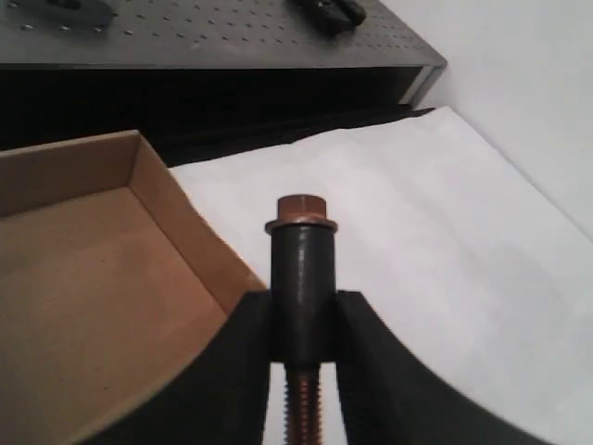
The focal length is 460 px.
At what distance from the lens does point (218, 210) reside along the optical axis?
1.145 ft

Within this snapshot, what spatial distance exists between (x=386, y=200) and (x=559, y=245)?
266 millimetres

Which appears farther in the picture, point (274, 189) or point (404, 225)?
point (404, 225)

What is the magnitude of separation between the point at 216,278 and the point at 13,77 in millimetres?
171

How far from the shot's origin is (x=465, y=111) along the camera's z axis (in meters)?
0.684

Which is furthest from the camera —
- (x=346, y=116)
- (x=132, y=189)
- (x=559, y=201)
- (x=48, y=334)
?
(x=559, y=201)

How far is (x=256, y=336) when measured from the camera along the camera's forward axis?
0.092 m

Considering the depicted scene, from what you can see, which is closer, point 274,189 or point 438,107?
point 274,189

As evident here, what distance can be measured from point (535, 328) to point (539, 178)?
0.275 meters

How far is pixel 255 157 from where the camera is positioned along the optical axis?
16.19 inches

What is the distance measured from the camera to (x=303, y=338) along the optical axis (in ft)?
0.361

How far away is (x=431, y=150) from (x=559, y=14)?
0.227 m

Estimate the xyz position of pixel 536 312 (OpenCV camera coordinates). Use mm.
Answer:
(236, 109, 457)

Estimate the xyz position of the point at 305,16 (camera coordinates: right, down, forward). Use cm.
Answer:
(0.9, -21.6, 53.3)

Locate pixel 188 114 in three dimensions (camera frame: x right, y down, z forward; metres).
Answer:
(-0.094, -0.076, 0.395)

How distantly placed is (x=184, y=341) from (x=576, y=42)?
0.579 meters

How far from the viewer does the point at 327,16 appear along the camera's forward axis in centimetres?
51.3

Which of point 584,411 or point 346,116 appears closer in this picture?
point 584,411

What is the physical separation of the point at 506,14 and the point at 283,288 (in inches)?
24.91

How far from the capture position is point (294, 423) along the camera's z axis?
0.107 metres

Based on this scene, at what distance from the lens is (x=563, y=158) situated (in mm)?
612

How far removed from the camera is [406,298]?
1.255ft

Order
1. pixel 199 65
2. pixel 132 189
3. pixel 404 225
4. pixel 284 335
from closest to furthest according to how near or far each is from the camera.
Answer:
1. pixel 284 335
2. pixel 132 189
3. pixel 199 65
4. pixel 404 225
